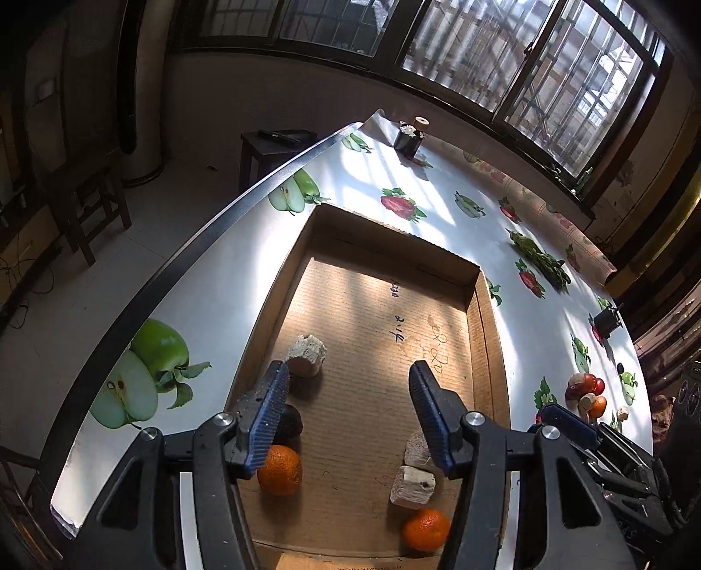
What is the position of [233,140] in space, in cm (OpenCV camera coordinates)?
(-69.2, -92.4, 130.2)

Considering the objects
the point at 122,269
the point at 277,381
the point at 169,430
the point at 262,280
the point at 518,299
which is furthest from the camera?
the point at 122,269

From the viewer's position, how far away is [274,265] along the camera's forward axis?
24.8 cm

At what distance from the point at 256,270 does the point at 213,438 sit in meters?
0.19

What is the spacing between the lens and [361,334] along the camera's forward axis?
231mm

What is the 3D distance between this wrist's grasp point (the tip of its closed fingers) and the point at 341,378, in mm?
78

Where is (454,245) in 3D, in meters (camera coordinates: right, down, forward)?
(0.155, -0.074, 0.375)

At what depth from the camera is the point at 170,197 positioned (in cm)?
127.2

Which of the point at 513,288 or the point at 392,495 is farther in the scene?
the point at 513,288

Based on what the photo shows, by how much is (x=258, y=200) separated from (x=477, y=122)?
119.5cm

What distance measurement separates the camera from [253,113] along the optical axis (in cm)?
116.0

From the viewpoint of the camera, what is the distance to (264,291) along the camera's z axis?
0.23 meters

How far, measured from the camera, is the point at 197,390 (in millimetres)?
160

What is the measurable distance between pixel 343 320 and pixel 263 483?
0.15 metres

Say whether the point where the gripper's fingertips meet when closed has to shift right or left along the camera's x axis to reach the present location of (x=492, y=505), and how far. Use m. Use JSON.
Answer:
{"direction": "right", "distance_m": 0.033}

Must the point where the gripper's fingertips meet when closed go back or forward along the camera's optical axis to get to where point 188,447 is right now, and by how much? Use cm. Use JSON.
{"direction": "back", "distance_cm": 6.8}

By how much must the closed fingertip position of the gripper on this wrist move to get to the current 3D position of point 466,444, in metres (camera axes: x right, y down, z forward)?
(0.036, 0.011, -0.063)

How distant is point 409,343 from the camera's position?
0.24 meters

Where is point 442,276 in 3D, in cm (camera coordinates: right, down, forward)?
(11.0, -2.3, 30.6)

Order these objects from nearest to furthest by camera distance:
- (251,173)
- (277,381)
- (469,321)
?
(277,381) < (469,321) < (251,173)

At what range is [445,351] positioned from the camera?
24.9 cm

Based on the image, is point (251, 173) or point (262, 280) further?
point (251, 173)

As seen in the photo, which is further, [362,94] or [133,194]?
[133,194]

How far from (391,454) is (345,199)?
0.31 m

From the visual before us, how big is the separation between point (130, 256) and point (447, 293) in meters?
1.36

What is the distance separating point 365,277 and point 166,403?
8.39 inches

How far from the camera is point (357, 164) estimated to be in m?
0.43
